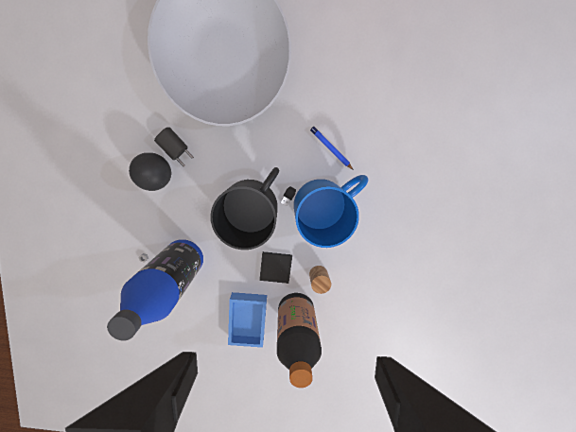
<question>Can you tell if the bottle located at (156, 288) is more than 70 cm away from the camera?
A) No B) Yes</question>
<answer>A)</answer>
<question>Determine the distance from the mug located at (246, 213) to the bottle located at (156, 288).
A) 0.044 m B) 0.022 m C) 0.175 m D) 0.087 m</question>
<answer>C)</answer>
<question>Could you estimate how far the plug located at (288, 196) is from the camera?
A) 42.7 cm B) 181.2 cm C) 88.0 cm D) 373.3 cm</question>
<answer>A)</answer>
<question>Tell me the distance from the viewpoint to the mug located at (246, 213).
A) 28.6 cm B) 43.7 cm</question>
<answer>B)</answer>
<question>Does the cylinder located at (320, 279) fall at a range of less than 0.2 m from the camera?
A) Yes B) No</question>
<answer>B)</answer>
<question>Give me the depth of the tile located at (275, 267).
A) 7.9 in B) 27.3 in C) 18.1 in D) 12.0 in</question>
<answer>C)</answer>
